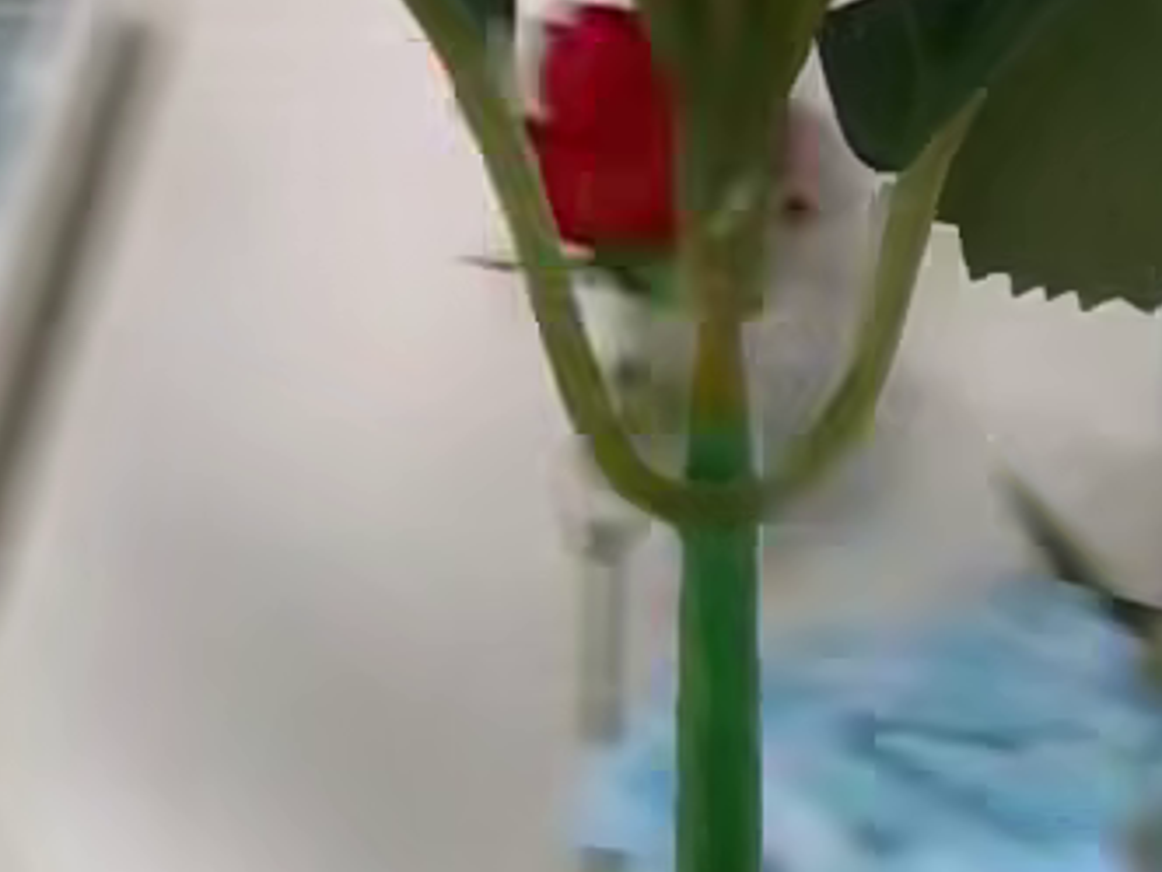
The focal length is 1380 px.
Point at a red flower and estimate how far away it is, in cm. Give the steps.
Position in the image: (603, 131)
Edges: (598, 4), (606, 246)
Span in the image = √((606 - 598)² + (246 - 4)²) = 242 px
Actual span ≈ 6.0 cm
Depth = focal length × actual span / span in the image = 1380 × 6.0 / 242 = 34.2 cm
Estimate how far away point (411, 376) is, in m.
0.480
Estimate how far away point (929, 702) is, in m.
0.250
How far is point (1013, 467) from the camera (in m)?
0.332
